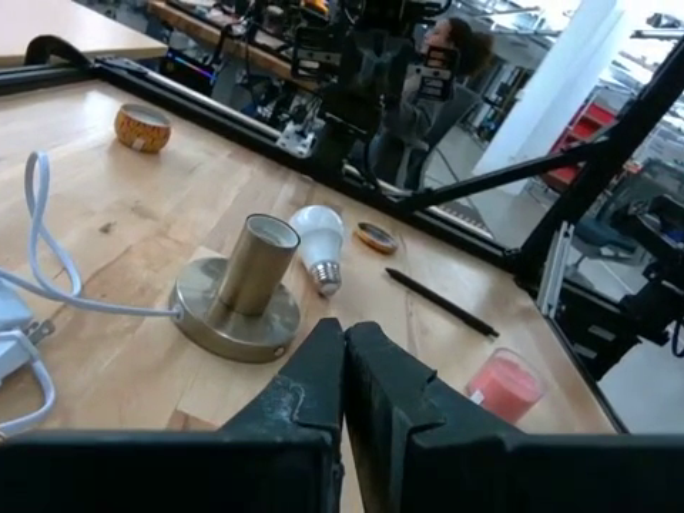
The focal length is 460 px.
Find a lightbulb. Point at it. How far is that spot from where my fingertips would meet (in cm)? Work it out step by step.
Where the fingertips would meet: at (346, 341), depth: about 11.0 cm
Lightbulb: at (315, 221), depth: about 47.2 cm
Forward = object depth - fingertip depth = 47.2 - 11.0 = 36.2 cm
Right of the fingertips: about 0.2 cm
Down from the fingertips: about -5.9 cm
Distance = sqrt(forward^2 + right^2 + down^2) = sqrt(36.2^2 + 0.2^2 + (-5.9)^2) = 36.7 cm
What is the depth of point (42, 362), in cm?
24.4
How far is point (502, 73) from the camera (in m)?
4.168
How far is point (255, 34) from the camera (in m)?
2.142
